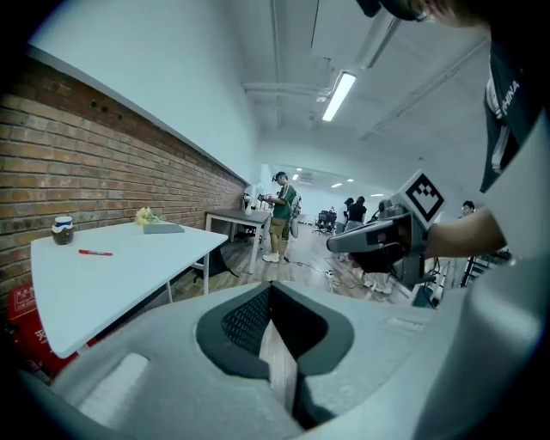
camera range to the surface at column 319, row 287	65.2 in
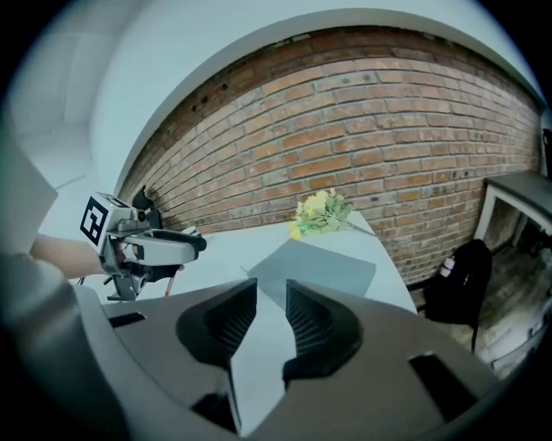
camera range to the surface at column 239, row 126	18.5 in
